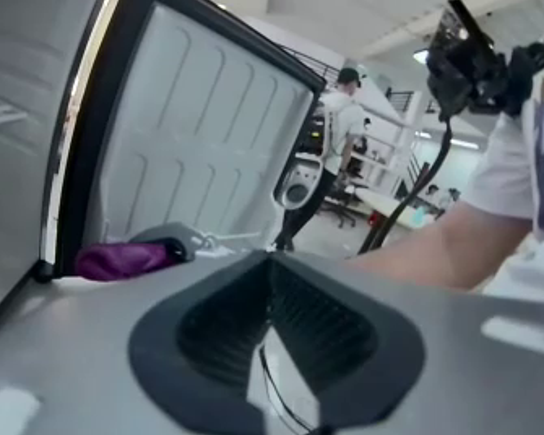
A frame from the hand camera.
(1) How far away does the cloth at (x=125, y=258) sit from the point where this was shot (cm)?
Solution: 25.3 cm
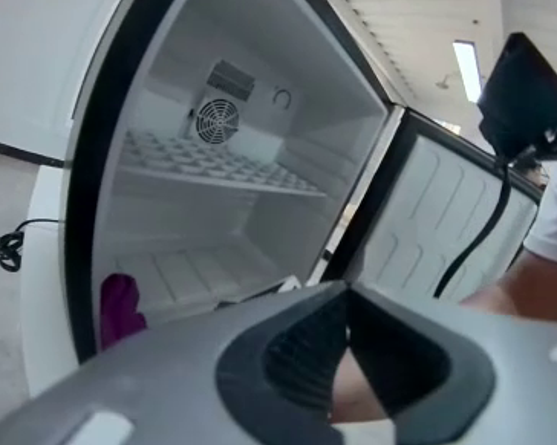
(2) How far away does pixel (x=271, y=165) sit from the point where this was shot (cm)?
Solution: 44.7 cm
